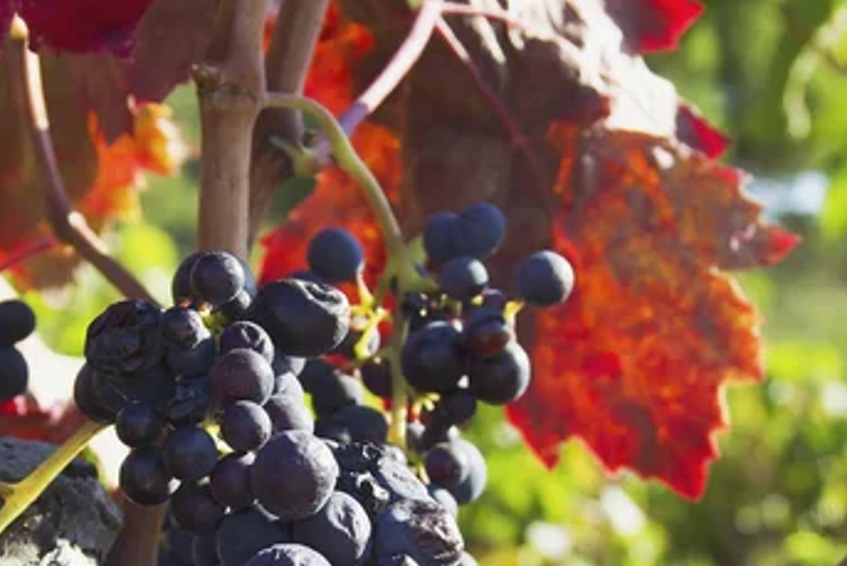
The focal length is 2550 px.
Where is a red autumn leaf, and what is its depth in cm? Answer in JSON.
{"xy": [645, 307], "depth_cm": 50.1}
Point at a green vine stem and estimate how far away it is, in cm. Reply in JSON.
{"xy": [388, 231], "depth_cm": 43.0}
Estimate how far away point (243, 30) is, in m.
0.42
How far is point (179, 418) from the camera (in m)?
0.38
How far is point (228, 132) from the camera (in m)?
0.42
